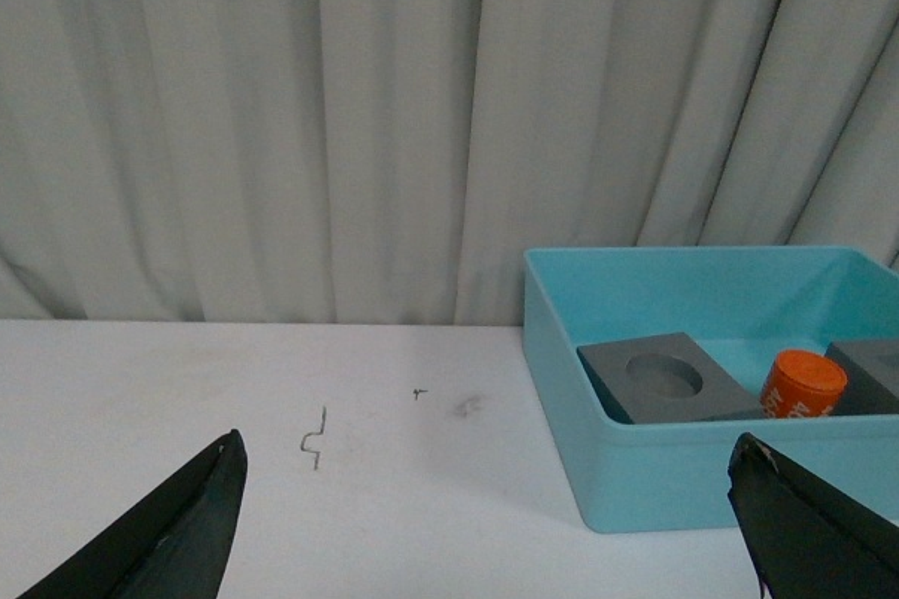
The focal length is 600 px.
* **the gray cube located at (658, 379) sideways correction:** 16.1 cm right
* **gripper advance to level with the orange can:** 24.3 cm
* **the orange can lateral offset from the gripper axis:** 25.1 cm right
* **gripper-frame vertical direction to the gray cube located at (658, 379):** down
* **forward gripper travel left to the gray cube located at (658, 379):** 26.6 cm
